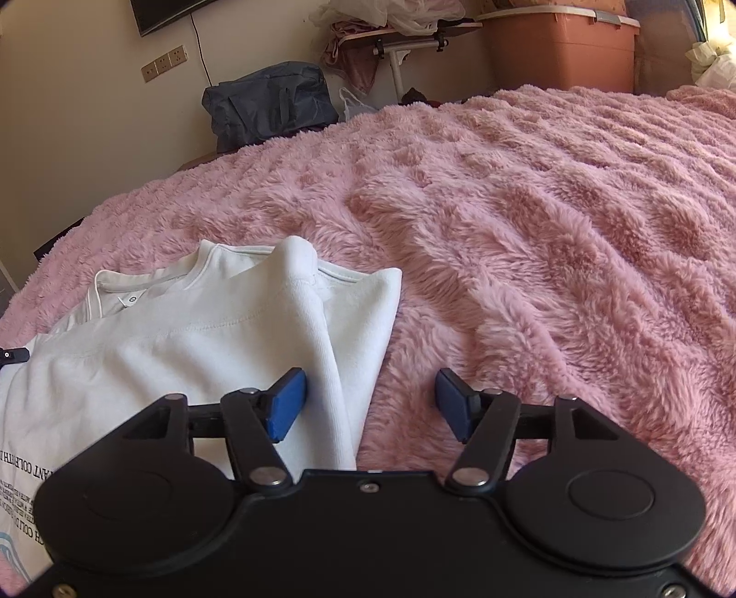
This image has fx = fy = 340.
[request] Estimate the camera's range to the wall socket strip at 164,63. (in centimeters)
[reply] 110.0 centimeters.
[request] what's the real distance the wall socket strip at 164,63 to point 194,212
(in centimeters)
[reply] 140.9 centimeters.
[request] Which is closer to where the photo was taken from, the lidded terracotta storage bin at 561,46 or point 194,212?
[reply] Point 194,212.
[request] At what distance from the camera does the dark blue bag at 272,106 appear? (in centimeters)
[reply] 113.6 centimeters.
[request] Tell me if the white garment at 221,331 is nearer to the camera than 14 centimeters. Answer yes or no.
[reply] No.
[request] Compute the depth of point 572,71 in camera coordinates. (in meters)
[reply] 0.729 meters.
